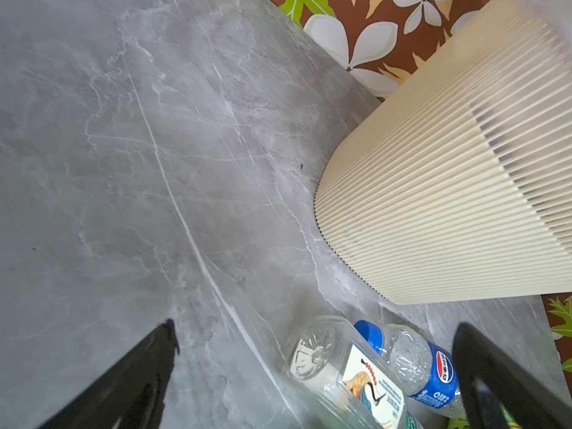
Operator: Looking at this photo, what's the depth of the blue label? Answer in centimeters.
Robot: ~27.7 cm
Operator: How far in the gripper's pointing direction does the bottle @ column 349, row 387 lie beyond the fingertips? Answer in centimeters.
Robot: ~5.8 cm
Operator: Compute the lateral displacement of the bottle @ column 349, row 387 from the center of the fingertips. Answer in centimeters.
Robot: 2.8 cm to the right
Operator: What move in the plane normal to the approach direction makes the tool tip face the blue label head-on? Answer in centimeters.
Robot: 12.8 cm to the right, then 20.7 cm down
Operator: Give the up/down error between the gripper's forward axis and the bottle @ column 349, row 387, measured in the wrist camera view. Answer in centimeters.
Robot: 12.8 cm down
